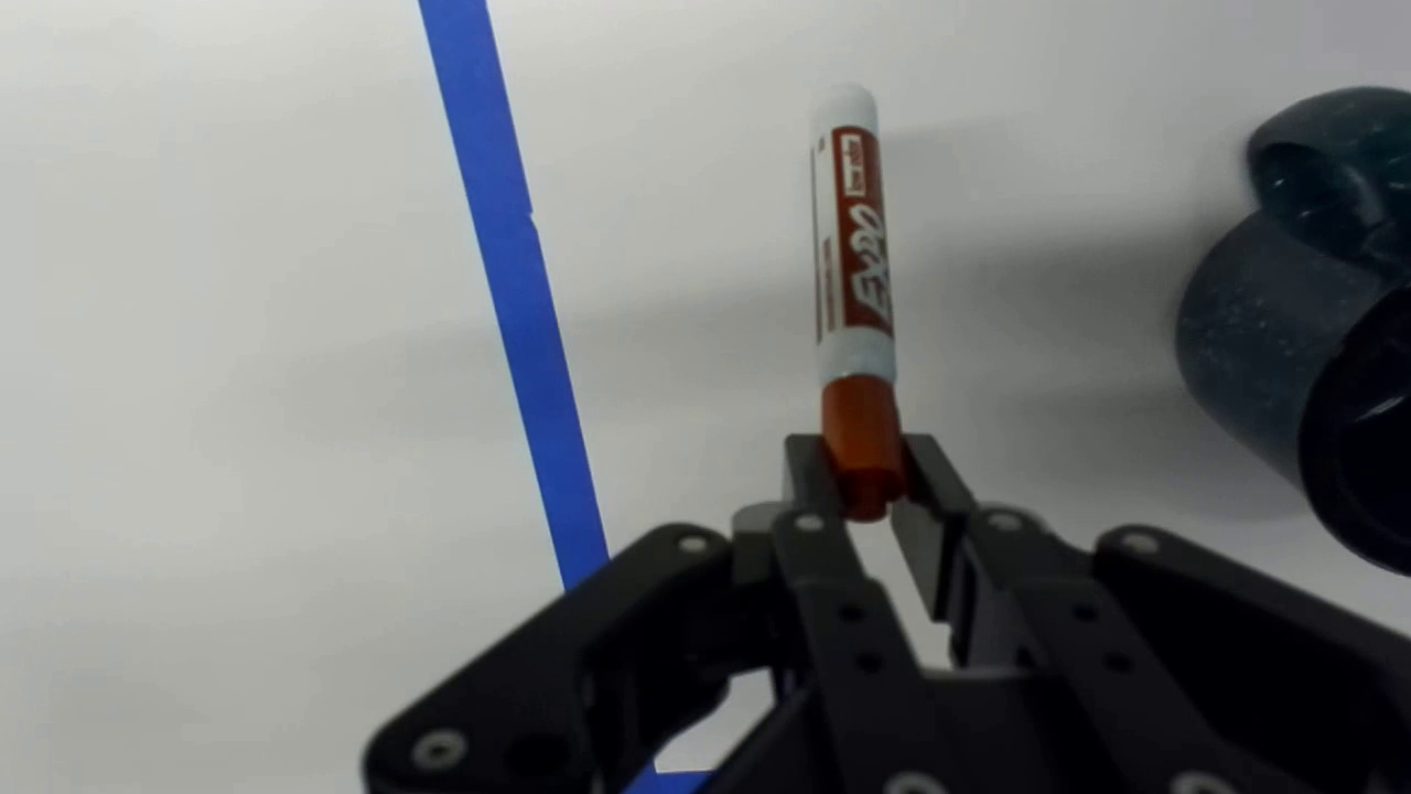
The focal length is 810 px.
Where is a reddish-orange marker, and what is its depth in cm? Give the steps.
Position in the image: (850, 277)
Edge pixels: (817, 305), (891, 300)
Size in the image = √((891 − 817)² + (305 − 300)²) = 74 px
Physical size ≈ 1.6 cm
Depth = focal length × physical size ÷ size in the image = 810 × 1.6 ÷ 74 = 17.5 cm
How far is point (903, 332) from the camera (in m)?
0.302
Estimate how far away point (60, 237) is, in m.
0.314
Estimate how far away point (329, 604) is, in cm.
37.3
